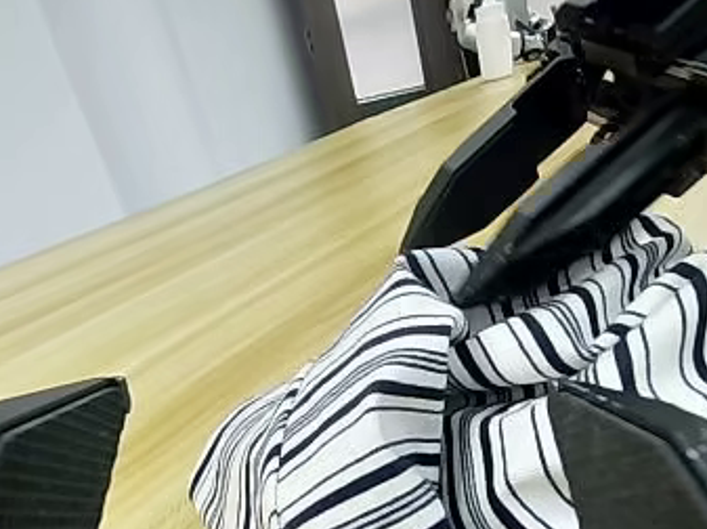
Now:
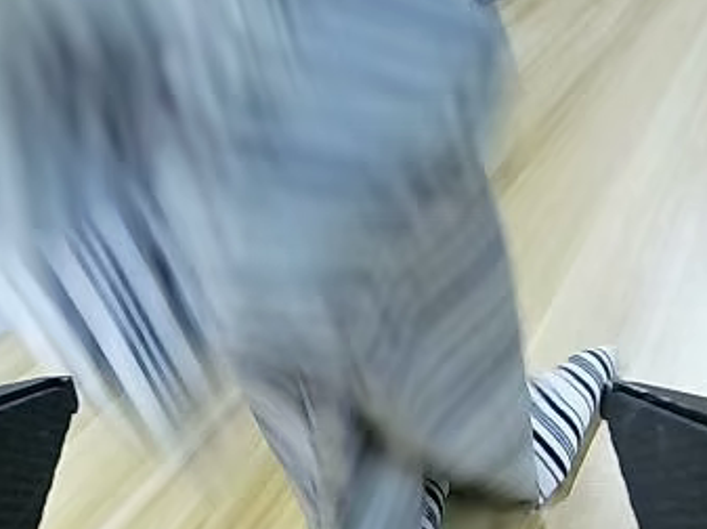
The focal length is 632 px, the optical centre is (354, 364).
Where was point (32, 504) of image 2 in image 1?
on the gripper
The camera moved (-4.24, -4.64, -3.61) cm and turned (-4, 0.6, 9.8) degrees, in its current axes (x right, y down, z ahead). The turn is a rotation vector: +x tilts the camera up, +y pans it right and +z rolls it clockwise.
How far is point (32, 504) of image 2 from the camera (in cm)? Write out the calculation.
In image 1: it moves with the camera, so can't triangulate
Estimated depth: about 8.8 cm
